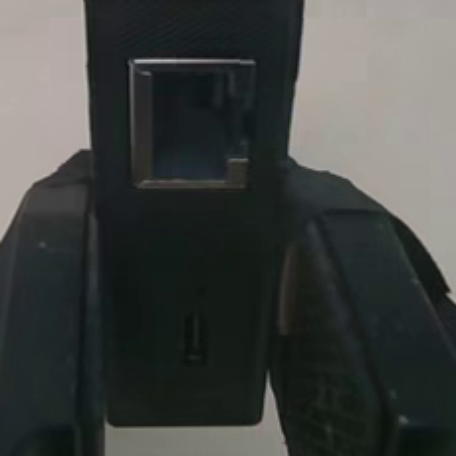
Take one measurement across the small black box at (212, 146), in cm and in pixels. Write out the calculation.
True span ≈ 1.9 cm
Edges: (92, 146), (288, 146)
Apparent span = 288 - 92 = 196 px
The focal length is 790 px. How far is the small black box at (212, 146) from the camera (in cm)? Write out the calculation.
Distance = focal length * true span / apparent span = 790 * 1.9 / 196 = 7.7 cm
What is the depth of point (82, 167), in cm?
8.9
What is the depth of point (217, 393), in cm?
8.8
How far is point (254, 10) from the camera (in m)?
0.071
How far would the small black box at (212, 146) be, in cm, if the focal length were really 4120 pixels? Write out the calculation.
Distance = focal length * true span / apparent span = 4120 * 1.9 / 196 = 39.9 cm
